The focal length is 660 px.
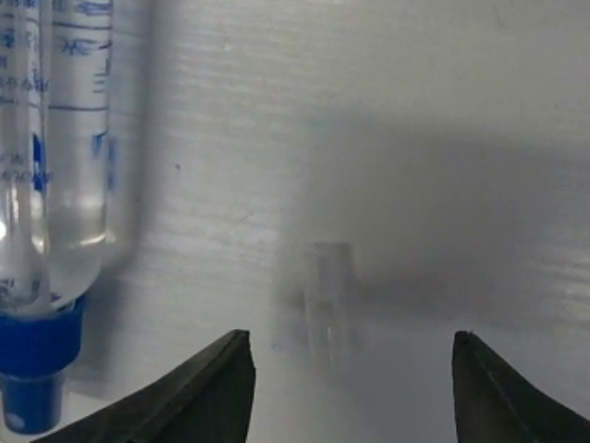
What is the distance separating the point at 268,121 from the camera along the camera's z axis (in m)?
0.147

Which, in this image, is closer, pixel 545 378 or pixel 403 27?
pixel 403 27

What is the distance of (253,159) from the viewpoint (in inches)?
5.96

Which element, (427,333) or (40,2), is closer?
(40,2)

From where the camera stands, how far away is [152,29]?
5.72 inches

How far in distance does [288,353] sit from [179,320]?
2.9cm

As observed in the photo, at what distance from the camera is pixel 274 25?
0.458 feet

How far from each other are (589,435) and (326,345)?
89 millimetres

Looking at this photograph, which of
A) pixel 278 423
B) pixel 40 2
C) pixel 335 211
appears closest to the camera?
pixel 40 2

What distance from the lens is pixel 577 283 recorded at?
14.5 centimetres

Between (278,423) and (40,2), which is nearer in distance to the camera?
(40,2)

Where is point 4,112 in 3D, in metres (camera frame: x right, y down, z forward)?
(-0.054, -0.020, 0.131)

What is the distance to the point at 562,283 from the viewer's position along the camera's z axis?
0.477ft

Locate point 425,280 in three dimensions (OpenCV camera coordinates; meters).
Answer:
(0.031, 0.014, 0.153)

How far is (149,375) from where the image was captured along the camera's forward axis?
18.1 cm

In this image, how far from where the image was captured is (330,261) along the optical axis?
6.16 inches

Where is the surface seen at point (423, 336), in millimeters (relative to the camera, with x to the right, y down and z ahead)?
(32, 28, 159)

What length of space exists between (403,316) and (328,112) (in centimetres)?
5.2

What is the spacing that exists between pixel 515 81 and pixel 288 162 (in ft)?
0.171

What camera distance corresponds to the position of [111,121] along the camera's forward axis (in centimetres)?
15.5

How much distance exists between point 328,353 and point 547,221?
6.4 centimetres

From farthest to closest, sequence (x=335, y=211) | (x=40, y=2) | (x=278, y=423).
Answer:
(x=278, y=423), (x=335, y=211), (x=40, y=2)
